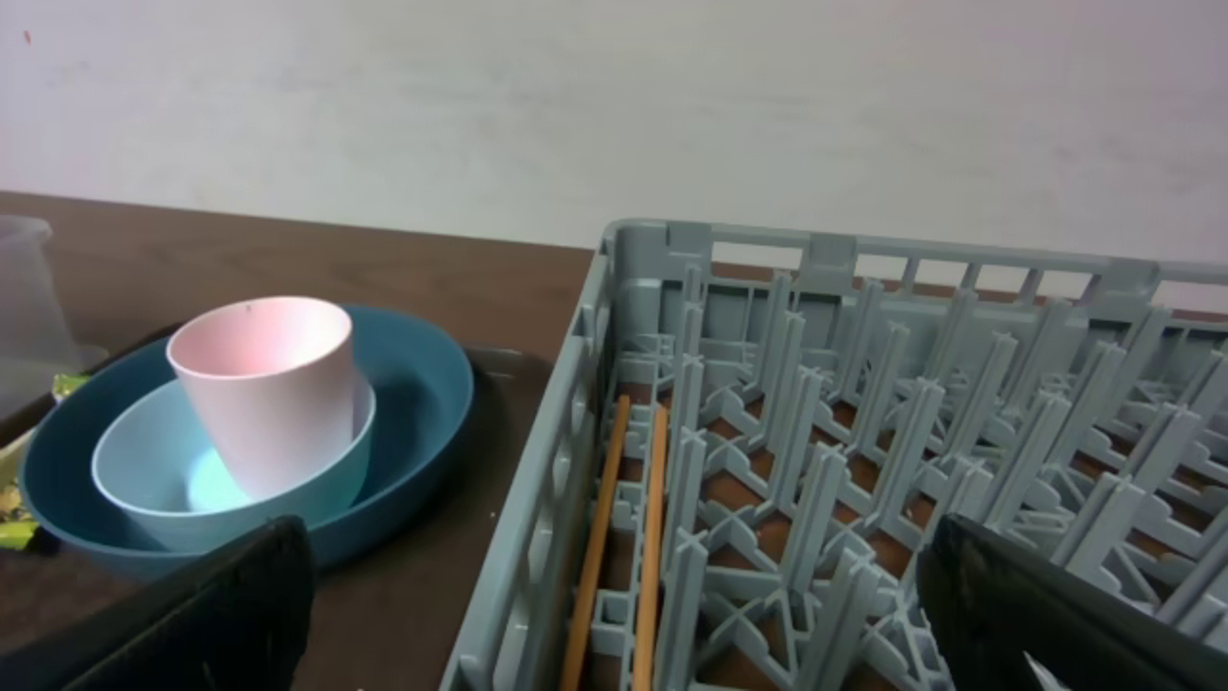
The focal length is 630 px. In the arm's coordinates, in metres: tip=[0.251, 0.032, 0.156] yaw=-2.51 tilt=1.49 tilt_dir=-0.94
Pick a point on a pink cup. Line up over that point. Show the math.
Pink cup: at (261, 354)
Where the gripper would land: below the picture
Offset right in the picture ≈ -0.173 m
Offset up in the picture ≈ 0.200 m
Picture right, in the arm's axes = (cos(yaw), sin(yaw)) = (cos(-2.51), sin(-2.51)) = (-0.807, -0.590)
Picture up, in the arm's axes = (-sin(yaw), cos(yaw)) = (0.590, -0.807)
Move = offset right × picture right + offset up × picture up = -0.173 × (-0.807, -0.590) + 0.200 × (0.590, -0.807) = (0.258, -0.059) m
New position = tip + move = (0.251, 0.032) + (0.258, -0.059) = (0.509, -0.027) m
Length of the move = √(0.258² + (-0.059)²) = 0.265 m
Lined up already (within 0.02 m)? 0.265 ≥ 0.02, so no
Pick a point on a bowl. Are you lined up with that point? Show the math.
Bowl: at (164, 478)
Where the gripper would land: below the picture
Offset right in the picture ≈ -0.209 m
Offset up in the picture ≈ 0.156 m
Picture right, in the arm's axes = (cos(yaw), sin(yaw)) = (cos(-2.51), sin(-2.51)) = (-0.807, -0.590)
Picture up, in the arm's axes = (-sin(yaw), cos(yaw)) = (0.590, -0.807)
Move = offset right × picture right + offset up × picture up = -0.209 × (-0.807, -0.590) + 0.156 × (0.590, -0.807) = (0.261, -0.003) m
New position = tip + move = (0.251, 0.032) + (0.261, -0.003) = (0.512, 0.029) m
Length of the move = √(0.261² + (-0.003)²) = 0.261 m
Lined up (within 0.02 m)? 0.261 ≥ 0.02, so no
